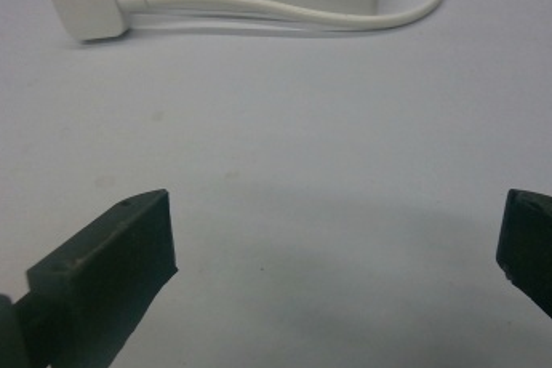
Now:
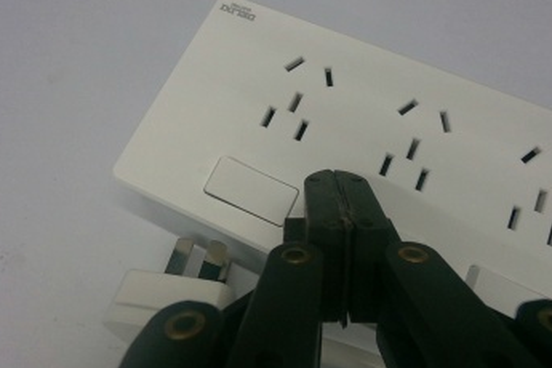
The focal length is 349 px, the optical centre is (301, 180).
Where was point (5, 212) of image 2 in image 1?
out of view
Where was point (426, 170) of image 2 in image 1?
out of view
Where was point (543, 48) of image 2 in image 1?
out of view
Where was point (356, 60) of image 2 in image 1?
out of view
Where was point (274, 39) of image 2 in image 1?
out of view
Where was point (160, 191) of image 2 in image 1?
out of view
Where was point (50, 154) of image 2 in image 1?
[25, 5]
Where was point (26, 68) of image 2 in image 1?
out of view
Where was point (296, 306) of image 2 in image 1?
out of view
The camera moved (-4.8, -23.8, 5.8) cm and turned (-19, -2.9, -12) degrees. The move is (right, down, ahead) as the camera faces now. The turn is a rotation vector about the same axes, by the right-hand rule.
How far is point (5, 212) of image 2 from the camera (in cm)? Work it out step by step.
Match in image 1: out of view, so can't triangulate
Depth ≈ 14.1 cm
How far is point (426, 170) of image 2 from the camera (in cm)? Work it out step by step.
Match in image 1: out of view, so can't triangulate
Depth ≈ 11.6 cm
